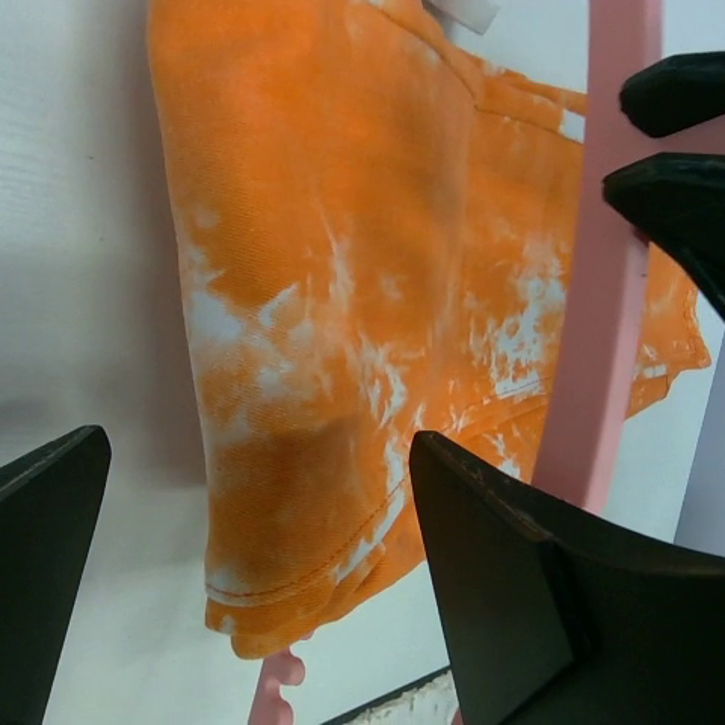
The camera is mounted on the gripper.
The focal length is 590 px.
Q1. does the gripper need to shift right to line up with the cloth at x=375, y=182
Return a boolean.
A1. True

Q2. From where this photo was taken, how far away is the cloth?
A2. 188 mm

